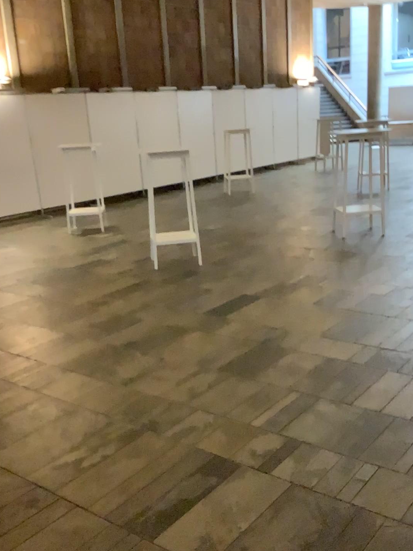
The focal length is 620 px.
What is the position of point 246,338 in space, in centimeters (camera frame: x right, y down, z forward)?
(27, 42, 408)

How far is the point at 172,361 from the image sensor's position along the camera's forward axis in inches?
149

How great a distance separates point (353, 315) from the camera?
436 centimetres

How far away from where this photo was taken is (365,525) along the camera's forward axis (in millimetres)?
2238

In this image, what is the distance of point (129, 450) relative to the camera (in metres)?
2.84

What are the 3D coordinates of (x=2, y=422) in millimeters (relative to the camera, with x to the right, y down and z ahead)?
(-1061, 763, 3182)

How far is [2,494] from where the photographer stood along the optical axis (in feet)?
8.39

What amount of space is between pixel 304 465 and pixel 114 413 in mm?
1065

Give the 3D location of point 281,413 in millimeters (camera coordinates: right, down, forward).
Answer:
(379, 696, 3094)

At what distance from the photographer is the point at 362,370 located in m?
3.52

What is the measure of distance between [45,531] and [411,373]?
213cm

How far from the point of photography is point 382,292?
4.78m

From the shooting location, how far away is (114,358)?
3.90m

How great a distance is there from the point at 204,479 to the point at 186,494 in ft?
0.39

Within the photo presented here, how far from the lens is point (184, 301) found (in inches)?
194
